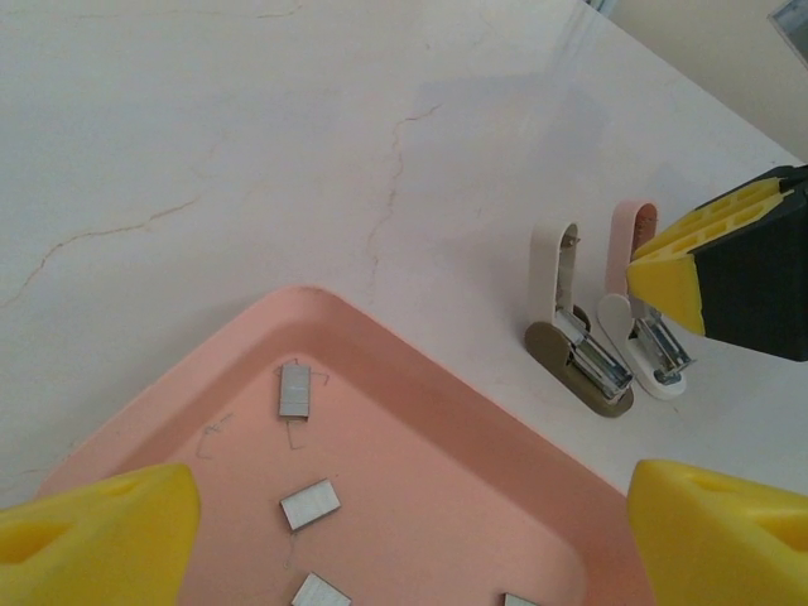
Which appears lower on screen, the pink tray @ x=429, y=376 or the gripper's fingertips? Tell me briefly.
In the photo, the gripper's fingertips appear lower than the pink tray @ x=429, y=376.
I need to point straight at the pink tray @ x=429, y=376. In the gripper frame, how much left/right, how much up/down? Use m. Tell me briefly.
The gripper should go 0.008 m right and 0.044 m down.
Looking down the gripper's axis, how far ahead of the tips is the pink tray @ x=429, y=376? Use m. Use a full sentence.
The remaining forward travel before the fingers are even with the pink tray @ x=429, y=376 is 0.102 m.
